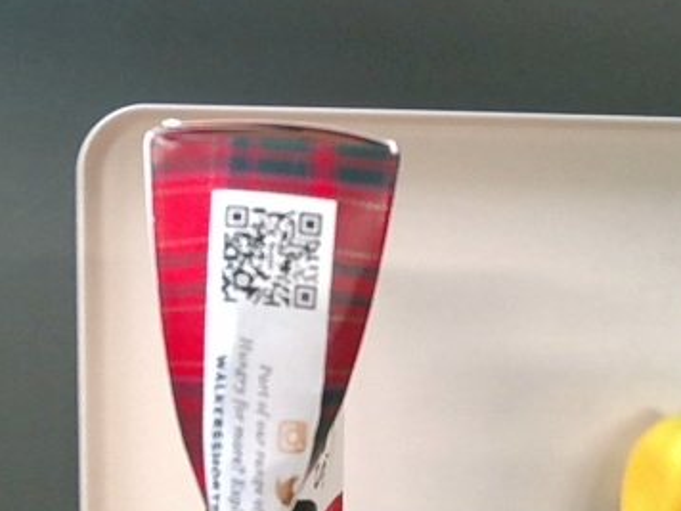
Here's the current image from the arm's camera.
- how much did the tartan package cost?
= can't tell from the photo
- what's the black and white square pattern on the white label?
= a QR code
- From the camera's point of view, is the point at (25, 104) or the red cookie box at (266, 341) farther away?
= point at (25, 104)
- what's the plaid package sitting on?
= a beige tray
